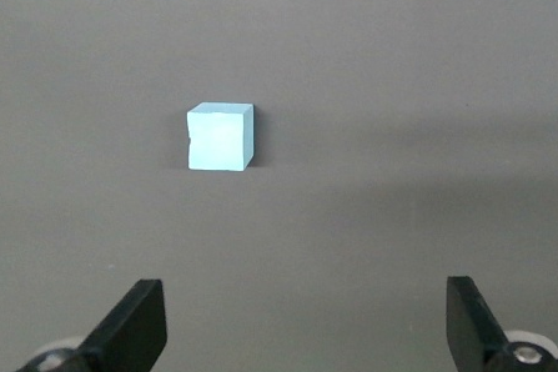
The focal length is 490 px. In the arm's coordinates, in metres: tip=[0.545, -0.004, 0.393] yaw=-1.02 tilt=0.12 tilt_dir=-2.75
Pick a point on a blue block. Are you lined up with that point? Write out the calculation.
Blue block: at (219, 136)
Spot straight below the gripper: (335, 109)
Error right in the picture ≈ -0.119 m
Error up in the picture ≈ -0.016 m
Picture right, in the arm's axes = (cos(yaw), sin(yaw)) = (cos(-1.02), sin(-1.02)) = (0.523, -0.852)
Picture up, in the arm's axes = (-sin(yaw), cos(yaw)) = (0.852, 0.523)
Move = error right × picture right + error up × picture up = -0.119 × (0.523, -0.852) + (-0.016) × (0.852, 0.523) = (-0.076, 0.093) m
Target = tip + move = (0.545, -0.004) + (-0.076, 0.093) = (0.469, 0.089) m
Length of the move = √((-0.076)² + 0.093²) = 0.120 m
Lined up (within 0.02 m)? 0.120 ≥ 0.02, so no
